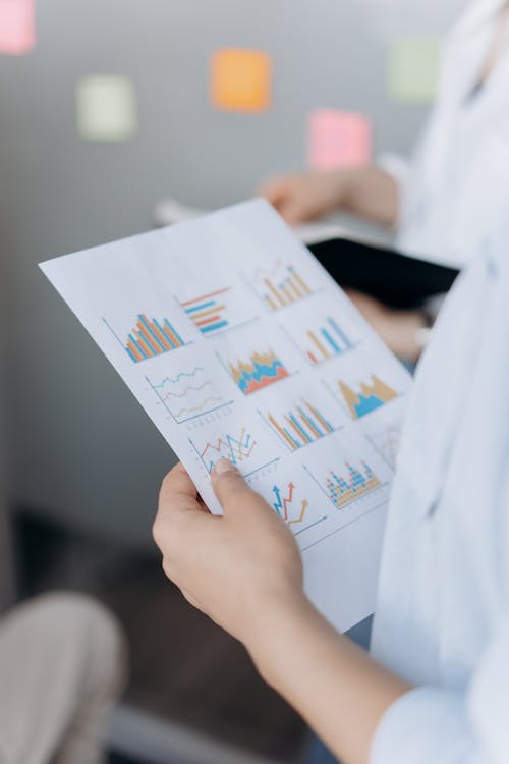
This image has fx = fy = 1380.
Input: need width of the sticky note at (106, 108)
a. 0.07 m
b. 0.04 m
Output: a.
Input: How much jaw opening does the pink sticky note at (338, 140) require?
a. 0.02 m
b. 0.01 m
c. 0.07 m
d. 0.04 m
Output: c.
